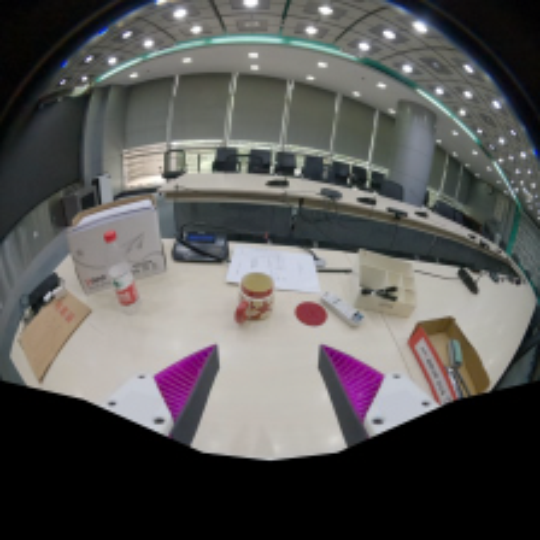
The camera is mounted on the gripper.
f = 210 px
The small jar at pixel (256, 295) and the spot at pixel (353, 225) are 1.7 m apart.
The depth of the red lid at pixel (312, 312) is 0.6 m.
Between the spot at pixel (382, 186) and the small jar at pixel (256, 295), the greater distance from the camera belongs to the spot at pixel (382, 186).
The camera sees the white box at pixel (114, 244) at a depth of 0.4 m.
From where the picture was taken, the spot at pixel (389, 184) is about 2.8 m away.
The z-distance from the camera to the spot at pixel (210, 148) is 4.0 m.
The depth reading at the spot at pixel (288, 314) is 0.6 m.
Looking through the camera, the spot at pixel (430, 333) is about 0.5 m away.
